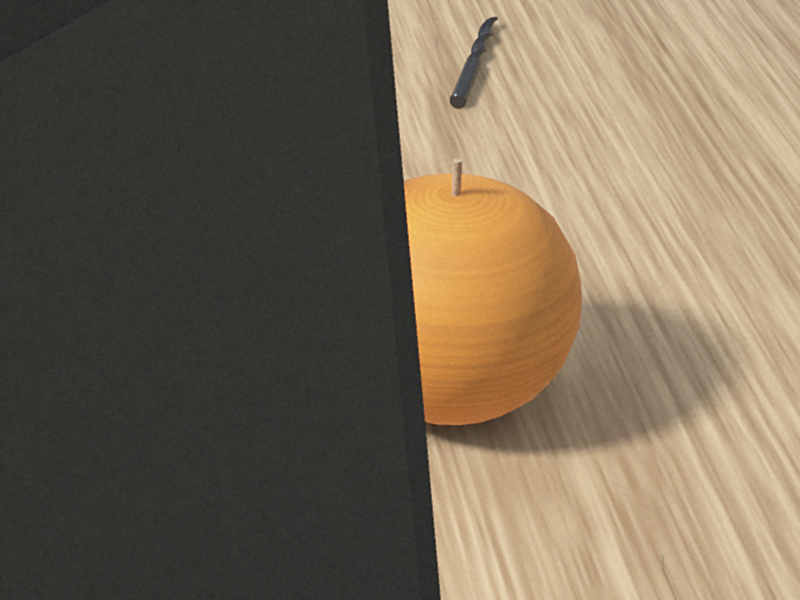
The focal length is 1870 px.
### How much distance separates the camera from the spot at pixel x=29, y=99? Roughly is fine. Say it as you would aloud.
Twenty-five centimetres

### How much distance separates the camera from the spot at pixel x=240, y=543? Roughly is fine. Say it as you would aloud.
Thirty-two centimetres

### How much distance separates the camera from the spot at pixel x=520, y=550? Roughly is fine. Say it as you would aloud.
Forty-eight centimetres

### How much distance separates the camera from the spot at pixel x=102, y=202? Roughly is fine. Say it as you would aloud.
Twenty-seven centimetres

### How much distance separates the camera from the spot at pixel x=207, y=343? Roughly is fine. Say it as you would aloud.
Thirty centimetres

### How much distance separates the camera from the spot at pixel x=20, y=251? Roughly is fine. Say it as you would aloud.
Twenty-six centimetres

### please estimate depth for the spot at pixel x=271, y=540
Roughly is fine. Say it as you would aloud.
Thirty-three centimetres

